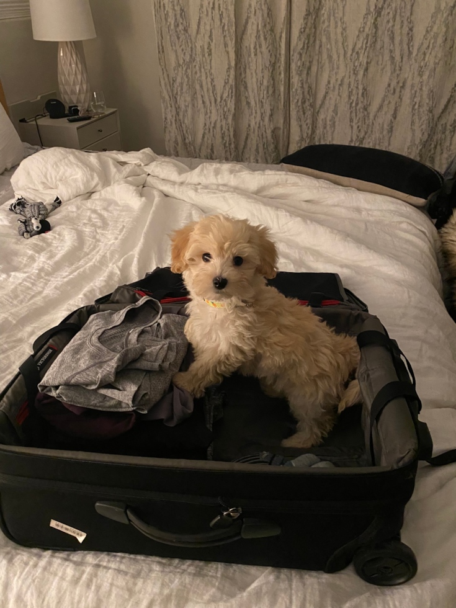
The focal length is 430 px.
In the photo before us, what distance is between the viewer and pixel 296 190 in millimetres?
1996

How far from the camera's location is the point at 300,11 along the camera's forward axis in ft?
8.92

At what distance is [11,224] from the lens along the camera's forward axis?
178 cm

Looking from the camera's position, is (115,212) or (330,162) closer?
(115,212)

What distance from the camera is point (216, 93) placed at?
122 inches

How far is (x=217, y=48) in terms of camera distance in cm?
293

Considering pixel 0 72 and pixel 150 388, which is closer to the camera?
pixel 150 388

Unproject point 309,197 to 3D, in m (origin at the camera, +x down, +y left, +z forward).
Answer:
(-0.49, -0.38, 1.98)

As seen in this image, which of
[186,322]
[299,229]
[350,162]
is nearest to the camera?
[186,322]

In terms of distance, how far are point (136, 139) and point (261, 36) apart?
147cm

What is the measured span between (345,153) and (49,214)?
1.51 metres

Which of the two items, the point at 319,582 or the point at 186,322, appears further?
the point at 186,322

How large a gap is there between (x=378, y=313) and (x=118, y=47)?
325cm

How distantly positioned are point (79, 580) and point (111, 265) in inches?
41.2

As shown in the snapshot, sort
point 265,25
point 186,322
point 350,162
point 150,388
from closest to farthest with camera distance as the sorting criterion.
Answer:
point 150,388 < point 186,322 < point 350,162 < point 265,25

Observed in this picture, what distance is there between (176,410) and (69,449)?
26 centimetres

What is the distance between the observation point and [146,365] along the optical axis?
42.2 inches

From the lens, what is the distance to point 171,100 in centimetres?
326

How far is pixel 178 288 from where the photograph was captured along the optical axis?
1458mm

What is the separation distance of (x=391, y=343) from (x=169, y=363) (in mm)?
555

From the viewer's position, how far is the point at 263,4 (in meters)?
2.72

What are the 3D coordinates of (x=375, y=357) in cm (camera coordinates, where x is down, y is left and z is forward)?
(12, -35, 100)

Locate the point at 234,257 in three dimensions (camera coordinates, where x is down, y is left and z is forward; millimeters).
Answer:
(-113, -15, 1051)
